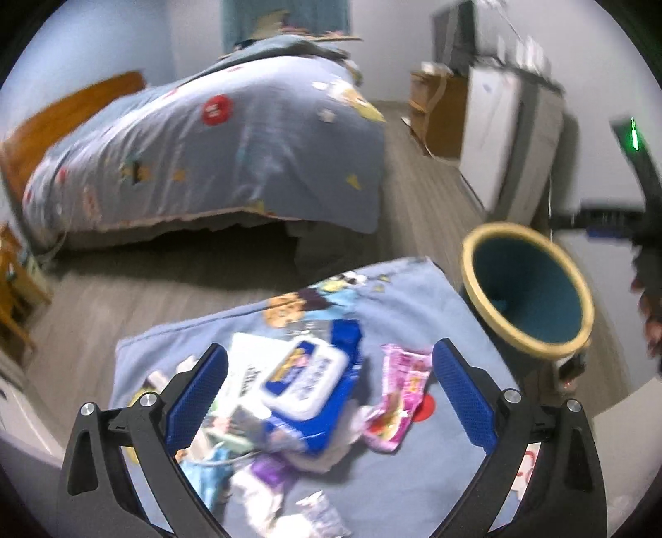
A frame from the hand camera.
**Question:** If you measured straight from the blue wet-wipe pack at x=308, y=379 to the bed at x=207, y=157 with a ruler, what would you get? (in centimetres)
**Answer:** 51.6

**Question:** which is deeper pixel x=531, y=348 or pixel x=193, y=174
**Answer:** pixel x=193, y=174

**Question:** Out of the bed at x=207, y=157 and the pink wrapper at x=399, y=397, which is closer in?
**Answer:** pink wrapper

**Question:** Could you figure out which of the blue wet-wipe pack at x=308, y=379 and pixel x=159, y=92 is farther away?
**Answer:** pixel x=159, y=92

**Question:** the depth at pixel x=290, y=261? (in centimetres)
**Answer:** 73.0

**Question:** Okay, how far behind pixel x=275, y=294 does pixel x=213, y=236 sit? (in centimetres)
**Answer:** 19.3

**Question:** What's the z-distance of pixel x=333, y=209 from the camera? (in centimetres)
**Answer:** 52.4

